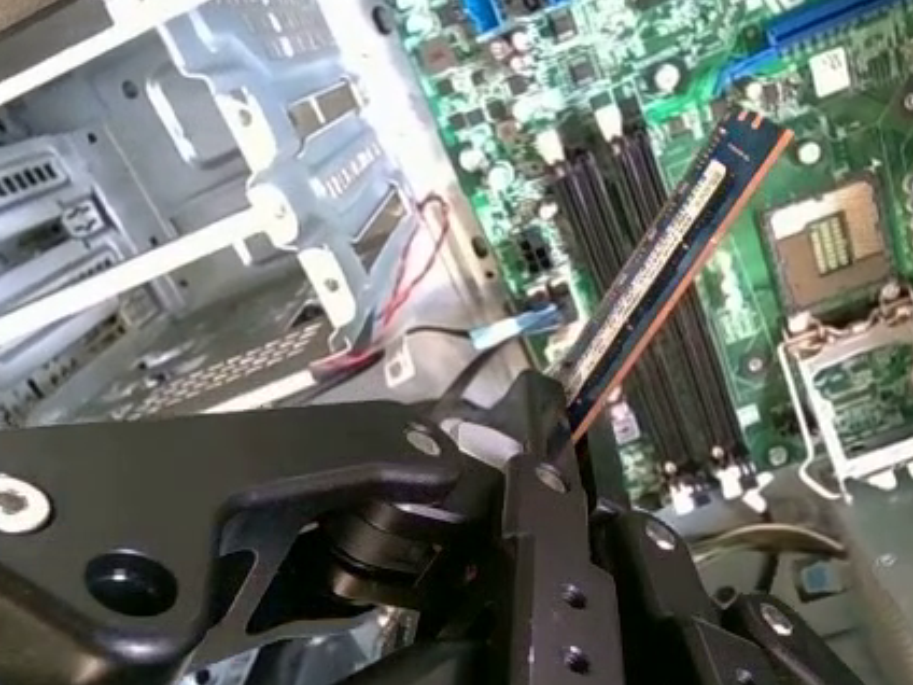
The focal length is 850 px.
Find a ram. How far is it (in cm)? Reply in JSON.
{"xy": [668, 250], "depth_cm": 13.7}
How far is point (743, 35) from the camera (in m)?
0.285
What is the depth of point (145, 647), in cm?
6.4
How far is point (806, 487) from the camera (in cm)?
37.4
